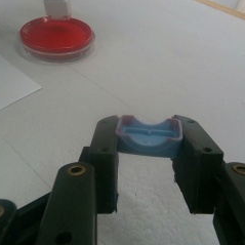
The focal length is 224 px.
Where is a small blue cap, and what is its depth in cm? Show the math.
Location: (148, 135)
Edges: (117, 134), (182, 138)
Size in the image = √((182 - 117)² + (138 - 134)²) = 65 px
Actual size ≈ 2.3 cm
Distance = focal length × actual size / size in the image = 224 × 2.3 / 65 = 7.9 cm
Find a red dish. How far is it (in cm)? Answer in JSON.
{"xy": [56, 35], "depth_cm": 23.8}
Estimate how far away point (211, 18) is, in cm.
34.7
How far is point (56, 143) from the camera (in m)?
0.160
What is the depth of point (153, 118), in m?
0.188
